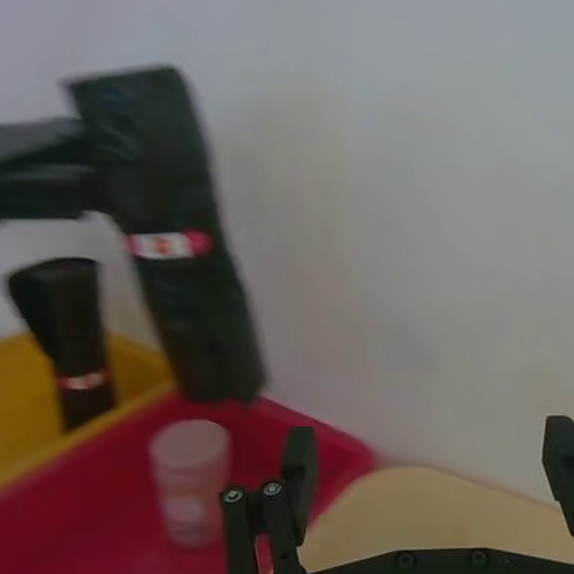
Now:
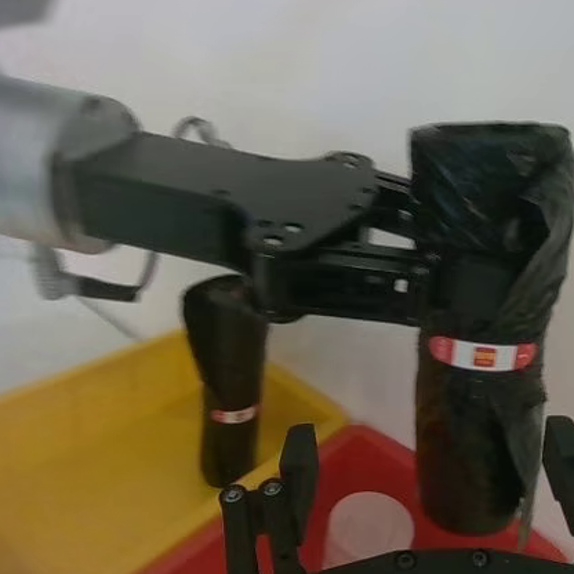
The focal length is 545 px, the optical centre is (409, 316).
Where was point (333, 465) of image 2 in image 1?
[179, 415]
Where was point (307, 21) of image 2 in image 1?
[89, 33]
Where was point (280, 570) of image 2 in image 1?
on the gripper
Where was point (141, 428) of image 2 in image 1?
[13, 417]
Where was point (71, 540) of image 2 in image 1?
out of view
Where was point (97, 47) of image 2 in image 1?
out of view
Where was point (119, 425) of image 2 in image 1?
out of view
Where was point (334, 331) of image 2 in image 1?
hidden
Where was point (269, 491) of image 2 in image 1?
on the gripper
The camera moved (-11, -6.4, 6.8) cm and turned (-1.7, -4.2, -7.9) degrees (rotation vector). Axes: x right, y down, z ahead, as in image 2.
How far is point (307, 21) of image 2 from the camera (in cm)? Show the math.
Match in image 1: (89, 33)
Lens distortion: small
Corrected for the turn = (89, 33) rotated by (1.7, 4.2, 7.9) degrees = (177, -15)
Shift in x = 177 - 307 = -130 px
Pixels from centre = 177 - 409 = -232 px
Depth = (focal length · move right - pixels from centre · move ahead) / shift = (545 · (-11) - (-232) · 6.8) / (-130) = (-5995 - (-1577.6)) / (-130) = -4417.4 / (-130) = 34.0 cm
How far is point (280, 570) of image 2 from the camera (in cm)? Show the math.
Match in image 1: it moves with the camera, so can't triangulate
Depth by eye ≈ 12.2 cm
